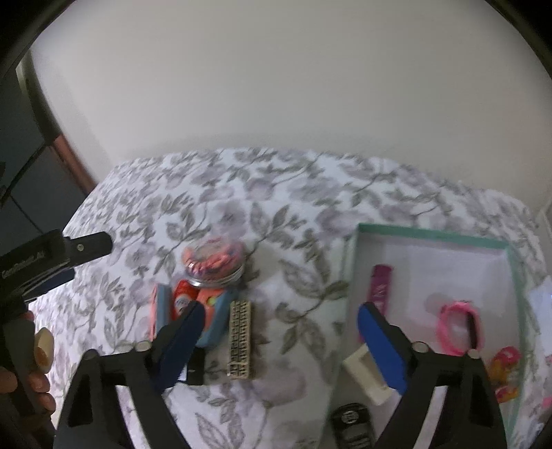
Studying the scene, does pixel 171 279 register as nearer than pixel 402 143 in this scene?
Yes

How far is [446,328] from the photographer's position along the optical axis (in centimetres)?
15.0

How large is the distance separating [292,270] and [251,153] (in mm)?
266

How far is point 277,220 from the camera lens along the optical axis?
272 mm

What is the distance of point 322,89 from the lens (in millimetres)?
270

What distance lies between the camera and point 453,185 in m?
0.252

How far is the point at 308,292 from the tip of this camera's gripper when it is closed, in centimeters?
8.8

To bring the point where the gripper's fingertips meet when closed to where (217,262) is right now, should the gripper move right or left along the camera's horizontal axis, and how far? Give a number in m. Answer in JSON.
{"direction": "left", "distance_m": 0.062}

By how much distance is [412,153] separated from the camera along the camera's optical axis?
28.5cm

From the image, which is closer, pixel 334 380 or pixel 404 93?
pixel 334 380

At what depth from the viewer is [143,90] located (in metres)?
0.351

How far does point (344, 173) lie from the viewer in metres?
0.302

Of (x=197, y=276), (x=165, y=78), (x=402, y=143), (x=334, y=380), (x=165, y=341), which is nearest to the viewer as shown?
(x=165, y=341)

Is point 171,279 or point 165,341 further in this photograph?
point 171,279

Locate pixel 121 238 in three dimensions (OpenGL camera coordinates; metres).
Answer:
(-0.309, 0.009, -0.329)

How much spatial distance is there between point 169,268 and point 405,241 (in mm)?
301

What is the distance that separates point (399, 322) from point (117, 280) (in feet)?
1.296

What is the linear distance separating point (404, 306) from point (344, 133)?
11.23 inches

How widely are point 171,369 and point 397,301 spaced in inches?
7.77

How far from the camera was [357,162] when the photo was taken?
31.2 centimetres

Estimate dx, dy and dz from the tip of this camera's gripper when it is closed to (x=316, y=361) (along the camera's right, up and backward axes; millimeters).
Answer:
(32, -71, -41)

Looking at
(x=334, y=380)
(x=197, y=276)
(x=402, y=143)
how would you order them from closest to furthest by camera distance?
(x=334, y=380), (x=197, y=276), (x=402, y=143)

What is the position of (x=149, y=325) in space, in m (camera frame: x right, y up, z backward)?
(-0.165, -0.104, -0.218)

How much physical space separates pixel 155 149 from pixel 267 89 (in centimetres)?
41.1

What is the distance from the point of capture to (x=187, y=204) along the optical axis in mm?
337

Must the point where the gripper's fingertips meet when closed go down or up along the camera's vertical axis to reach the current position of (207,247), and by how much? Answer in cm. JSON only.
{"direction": "up", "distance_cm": 3.3}

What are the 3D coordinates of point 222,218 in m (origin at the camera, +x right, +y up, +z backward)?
(-0.083, 0.036, -0.295)
